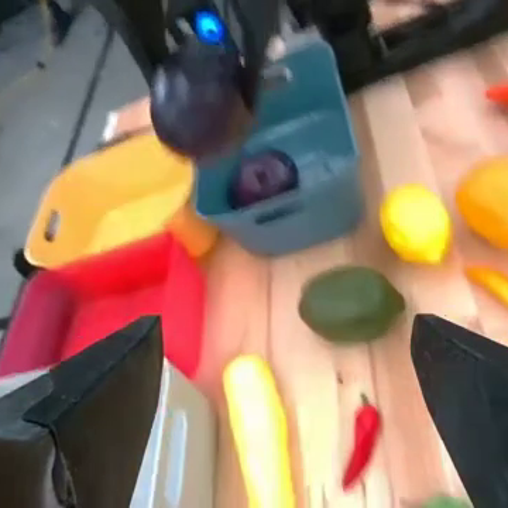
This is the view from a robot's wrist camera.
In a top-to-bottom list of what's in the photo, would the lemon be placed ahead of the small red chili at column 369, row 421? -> Yes
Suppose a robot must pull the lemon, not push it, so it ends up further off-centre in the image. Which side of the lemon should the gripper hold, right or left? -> Right
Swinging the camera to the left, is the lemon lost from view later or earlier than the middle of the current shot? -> Earlier
